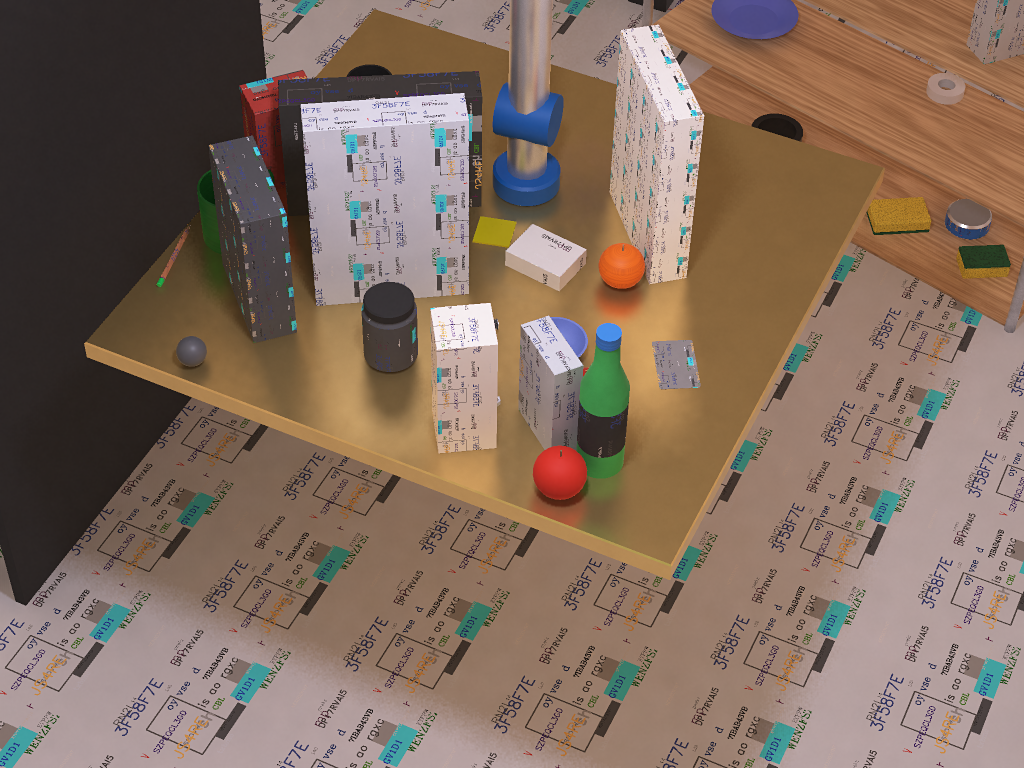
Prompt: Could you work out the distance between the card at [676, 364] and the pencil at [173, 257]? (Unit: meters) A rough figure will do.
Response: 0.7

Prompt: Could you work out the distance between pixel [400, 679] and the box at [545, 257]? (Unit: meters) A rough figure will do.
Response: 0.8

Prompt: Could you work out the distance between pixel [730, 493] and pixel [57, 8]? (Unit: meters) A rough figure will do.
Response: 1.4

Prompt: Could you work out the distance between pixel [697, 738] and pixel [625, 178]? (Unit: meters) A rough figure will do.
Response: 0.9

Prompt: Could you work out the distance between pixel [770, 488] and pixel [370, 18]? (Unit: meters) A rough figure will do.
Response: 1.0

Prompt: How far away does the card at [676, 364] sit from the point where this was shot? (Unit: meters) A rough figure will do.
Response: 2.7

